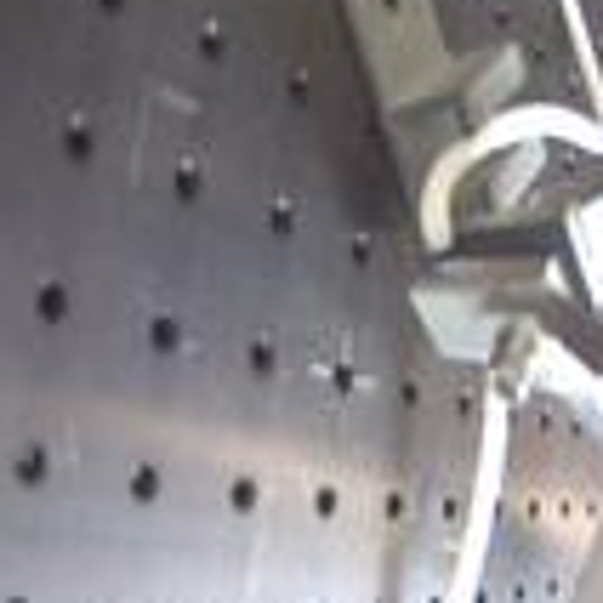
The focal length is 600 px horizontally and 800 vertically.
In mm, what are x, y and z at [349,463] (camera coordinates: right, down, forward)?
(12, 32, 153)

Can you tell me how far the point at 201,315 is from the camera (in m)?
0.128

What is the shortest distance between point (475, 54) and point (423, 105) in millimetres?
25

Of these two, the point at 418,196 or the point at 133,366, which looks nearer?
the point at 133,366

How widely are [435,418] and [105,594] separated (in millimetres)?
100

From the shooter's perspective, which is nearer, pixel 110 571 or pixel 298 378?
pixel 110 571

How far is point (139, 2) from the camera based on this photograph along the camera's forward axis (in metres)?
0.117

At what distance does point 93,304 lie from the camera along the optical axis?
115mm

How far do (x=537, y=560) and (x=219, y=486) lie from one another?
141 mm

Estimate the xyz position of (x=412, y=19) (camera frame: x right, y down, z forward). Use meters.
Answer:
(0.031, -0.059, 0.157)

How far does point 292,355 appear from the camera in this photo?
0.142 metres

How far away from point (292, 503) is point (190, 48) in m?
0.084

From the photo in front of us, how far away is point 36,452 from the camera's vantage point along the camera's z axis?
0.370 ft

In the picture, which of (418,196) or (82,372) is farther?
(418,196)

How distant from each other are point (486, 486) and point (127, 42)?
0.429ft

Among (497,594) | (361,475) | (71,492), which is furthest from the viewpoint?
(497,594)

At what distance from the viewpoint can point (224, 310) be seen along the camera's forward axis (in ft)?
0.431

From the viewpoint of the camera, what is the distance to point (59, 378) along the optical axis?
11.1cm

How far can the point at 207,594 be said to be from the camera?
0.131m

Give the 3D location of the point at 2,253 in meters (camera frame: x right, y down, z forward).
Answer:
(-0.056, -0.007, 0.104)

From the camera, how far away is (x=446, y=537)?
0.581ft

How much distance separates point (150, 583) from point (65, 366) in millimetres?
40

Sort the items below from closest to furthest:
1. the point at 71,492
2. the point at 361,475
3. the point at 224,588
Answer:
the point at 71,492 → the point at 224,588 → the point at 361,475
